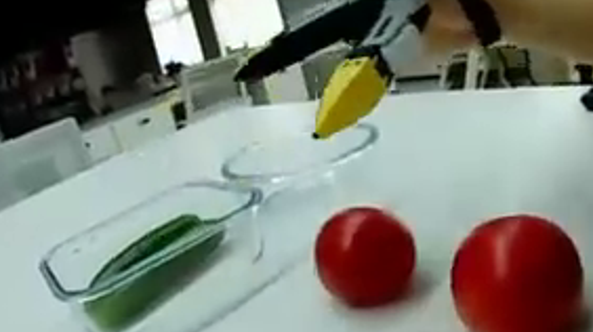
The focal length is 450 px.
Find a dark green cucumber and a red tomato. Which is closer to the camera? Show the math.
Dark green cucumber: pixel (120, 307), depth ~ 31.5 cm
Red tomato: pixel (362, 249), depth ~ 27.0 cm
Depths: 27.0 < 31.5
Answer: red tomato
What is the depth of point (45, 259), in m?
0.351
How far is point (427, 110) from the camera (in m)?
0.744
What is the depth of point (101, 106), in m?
3.918
